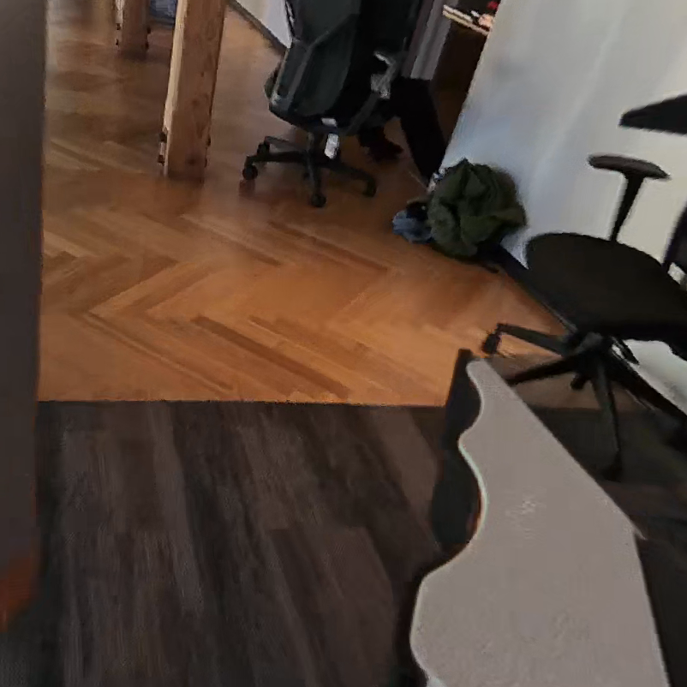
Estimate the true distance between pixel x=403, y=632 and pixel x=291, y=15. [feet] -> 11.7
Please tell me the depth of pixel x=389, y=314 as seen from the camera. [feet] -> 8.9
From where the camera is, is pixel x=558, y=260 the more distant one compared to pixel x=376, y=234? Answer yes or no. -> No.
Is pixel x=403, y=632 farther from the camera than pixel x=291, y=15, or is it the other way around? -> pixel x=291, y=15
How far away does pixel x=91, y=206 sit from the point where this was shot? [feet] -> 9.3
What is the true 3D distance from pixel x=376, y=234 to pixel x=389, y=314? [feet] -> 2.5
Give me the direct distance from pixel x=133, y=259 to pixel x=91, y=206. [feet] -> 1.6
